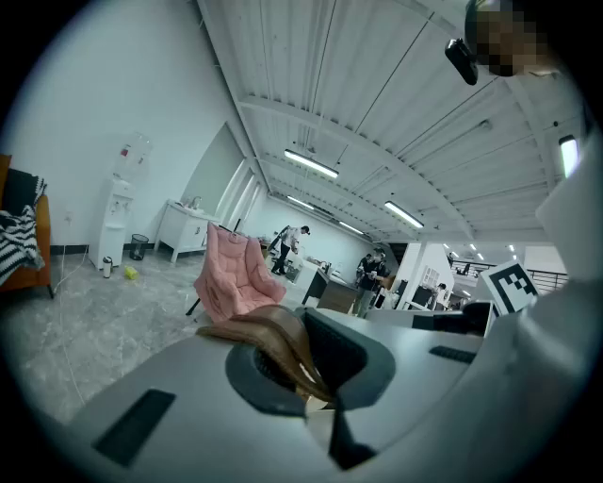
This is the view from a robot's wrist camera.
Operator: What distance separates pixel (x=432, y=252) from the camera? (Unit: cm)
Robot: 350.0
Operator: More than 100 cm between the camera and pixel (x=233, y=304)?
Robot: No.
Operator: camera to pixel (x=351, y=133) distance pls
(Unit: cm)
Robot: 176.7
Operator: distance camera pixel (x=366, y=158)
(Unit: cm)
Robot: 222.5
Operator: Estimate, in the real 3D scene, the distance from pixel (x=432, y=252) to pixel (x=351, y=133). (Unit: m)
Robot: 4.258
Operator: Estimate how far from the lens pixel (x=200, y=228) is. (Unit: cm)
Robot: 205.2
